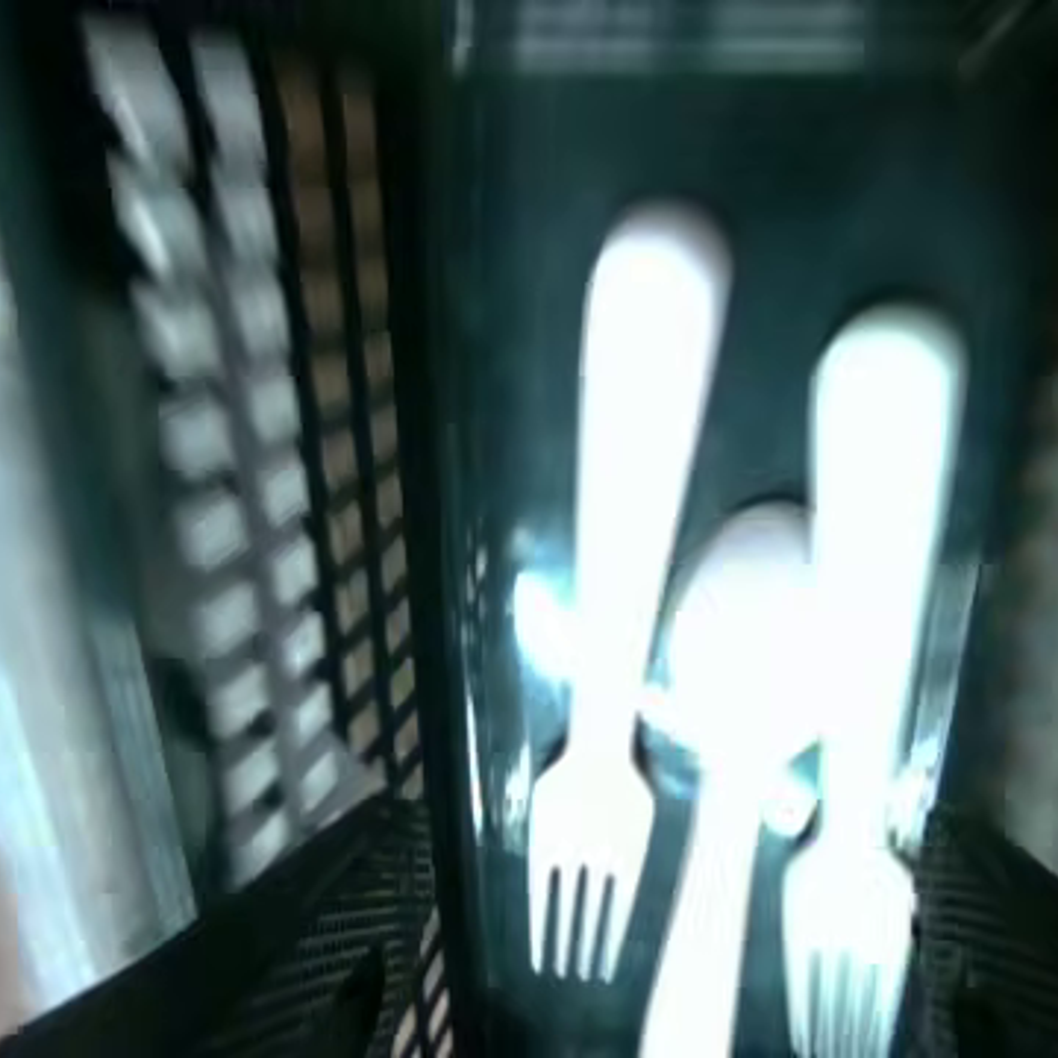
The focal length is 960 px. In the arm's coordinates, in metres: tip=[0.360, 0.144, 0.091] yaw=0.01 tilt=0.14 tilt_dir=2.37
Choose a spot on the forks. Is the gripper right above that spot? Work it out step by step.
Forks: at (589, 589)
Spot straight below the gripper: (717, 546)
Offset right in the picture ~ -0.024 m
Offset up in the picture ~ -0.009 m
Picture right, in the arm's axes = (cos(yaw), sin(yaw)) = (cos(0.01), sin(0.01)) = (1.000, 0.010)
Picture up, in the arm's axes = (-sin(yaw), cos(yaw)) = (-0.010, 1.000)
Move = offset right * picture right + offset up * picture up = -0.024 * (1.000, 0.010) + (-0.009) * (-0.010, 1.000) = (-0.024, -0.009) m
Target = tip + move = (0.360, 0.144) + (-0.024, -0.009) = (0.336, 0.135) m
Distance to move = sqrt((-0.024)**2 + (-0.009)**2) = 0.026 m
Lined up (within 0.02 m)? 0.026 >= 0.02, so no
